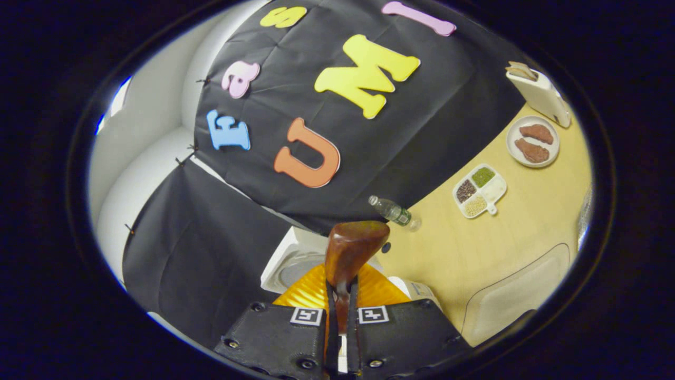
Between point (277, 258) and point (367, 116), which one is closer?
point (277, 258)

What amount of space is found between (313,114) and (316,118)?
25 millimetres

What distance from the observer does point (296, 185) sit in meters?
0.869

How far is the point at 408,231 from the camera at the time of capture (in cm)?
60.1

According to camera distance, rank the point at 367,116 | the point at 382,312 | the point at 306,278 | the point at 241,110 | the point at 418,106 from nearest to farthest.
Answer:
1. the point at 382,312
2. the point at 306,278
3. the point at 418,106
4. the point at 367,116
5. the point at 241,110

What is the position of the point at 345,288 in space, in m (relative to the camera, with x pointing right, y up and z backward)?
(0.005, -0.073, -0.098)

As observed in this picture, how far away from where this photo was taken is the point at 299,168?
800 millimetres

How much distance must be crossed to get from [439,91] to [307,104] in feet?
1.733

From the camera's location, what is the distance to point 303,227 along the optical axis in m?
1.041

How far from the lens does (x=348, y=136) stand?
25.72 inches

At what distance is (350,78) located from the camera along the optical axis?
1.653ft

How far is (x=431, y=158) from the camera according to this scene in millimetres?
587

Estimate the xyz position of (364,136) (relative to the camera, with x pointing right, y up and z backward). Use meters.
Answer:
(0.101, 0.254, -0.634)

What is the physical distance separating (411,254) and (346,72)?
2.602 feet

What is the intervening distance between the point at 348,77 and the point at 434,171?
545mm

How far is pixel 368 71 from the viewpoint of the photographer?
1.529 feet

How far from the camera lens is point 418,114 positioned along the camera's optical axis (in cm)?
50.6

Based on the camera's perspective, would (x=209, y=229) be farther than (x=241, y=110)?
Yes

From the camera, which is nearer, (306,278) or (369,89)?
(306,278)

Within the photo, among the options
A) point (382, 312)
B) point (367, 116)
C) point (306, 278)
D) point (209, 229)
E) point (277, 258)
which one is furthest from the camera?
point (209, 229)

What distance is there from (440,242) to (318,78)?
0.805 metres

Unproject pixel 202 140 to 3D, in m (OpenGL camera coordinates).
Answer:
(-0.920, 0.407, -0.814)

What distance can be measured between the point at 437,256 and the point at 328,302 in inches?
17.99
